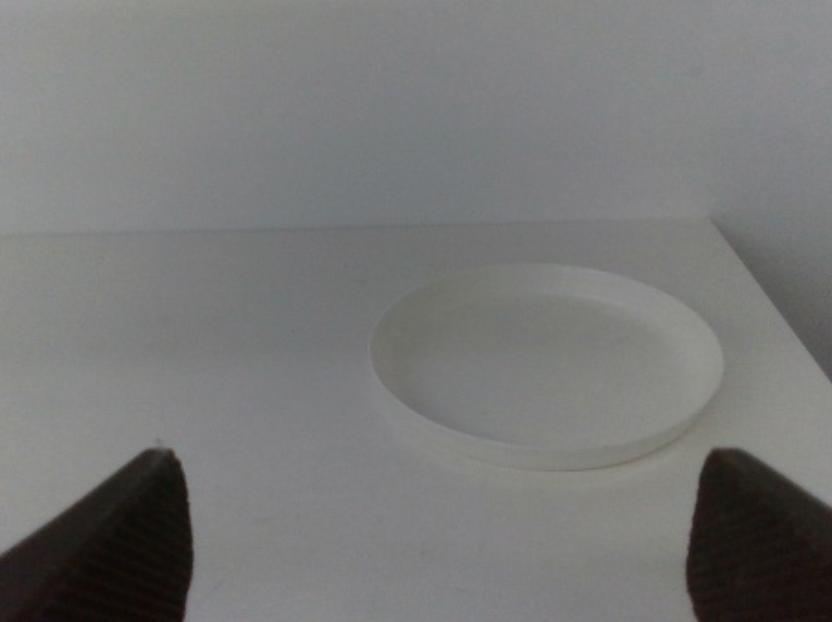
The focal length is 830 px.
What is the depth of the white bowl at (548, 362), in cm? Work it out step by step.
Real span ~ 18.3 cm
Edge pixels: (373, 367), (724, 367)
Span in the image = 724 - 373 = 351 px
Depth = focal length * real span / span in the image = 830 * 18.3 / 351 = 43.3 cm
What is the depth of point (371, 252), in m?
0.610
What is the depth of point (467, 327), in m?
0.495
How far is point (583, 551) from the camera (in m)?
0.346
